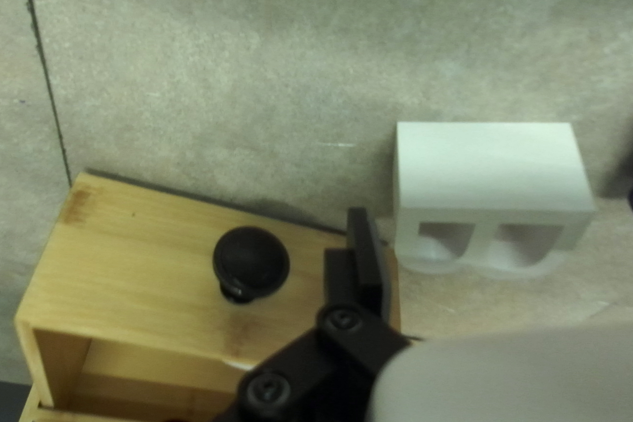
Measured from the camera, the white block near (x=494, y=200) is 17.0 cm away.
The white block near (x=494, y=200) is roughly 6.5 cm across.
